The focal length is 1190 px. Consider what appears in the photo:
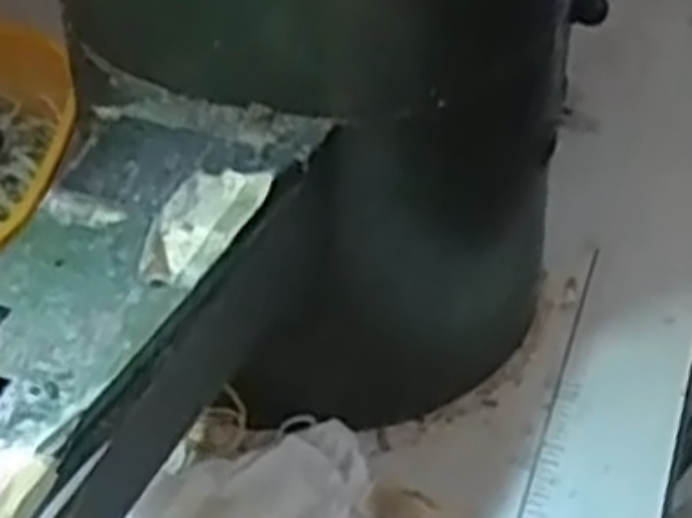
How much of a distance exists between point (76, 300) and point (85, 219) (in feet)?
0.125

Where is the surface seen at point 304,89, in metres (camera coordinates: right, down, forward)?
(-0.015, -0.062, 0.445)

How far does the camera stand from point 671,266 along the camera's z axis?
65.1 centimetres

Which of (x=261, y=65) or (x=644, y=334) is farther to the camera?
(x=644, y=334)

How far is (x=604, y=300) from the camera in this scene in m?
0.636

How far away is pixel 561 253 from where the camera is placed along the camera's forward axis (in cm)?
65.6

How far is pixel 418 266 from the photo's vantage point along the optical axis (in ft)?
1.902

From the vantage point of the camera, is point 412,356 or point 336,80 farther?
point 412,356

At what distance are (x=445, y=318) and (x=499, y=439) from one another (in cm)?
6.7

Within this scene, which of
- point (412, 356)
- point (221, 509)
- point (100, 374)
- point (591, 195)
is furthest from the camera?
point (591, 195)

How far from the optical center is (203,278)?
0.399 metres

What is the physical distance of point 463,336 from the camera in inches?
23.70

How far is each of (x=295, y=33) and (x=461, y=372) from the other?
234 mm

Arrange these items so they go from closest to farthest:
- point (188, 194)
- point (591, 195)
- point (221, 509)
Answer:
point (188, 194) → point (221, 509) → point (591, 195)

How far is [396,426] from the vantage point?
1.897ft

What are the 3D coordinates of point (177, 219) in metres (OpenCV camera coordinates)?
(-0.056, -0.013, 0.414)

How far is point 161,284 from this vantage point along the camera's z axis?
0.394 m

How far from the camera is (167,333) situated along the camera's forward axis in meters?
0.385

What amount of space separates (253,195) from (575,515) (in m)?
0.231

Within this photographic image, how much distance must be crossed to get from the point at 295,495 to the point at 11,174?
0.775ft

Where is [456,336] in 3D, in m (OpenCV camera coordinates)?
(0.056, 0.039, 0.600)

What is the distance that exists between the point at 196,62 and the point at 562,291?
0.899 feet

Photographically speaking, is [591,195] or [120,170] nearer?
[120,170]
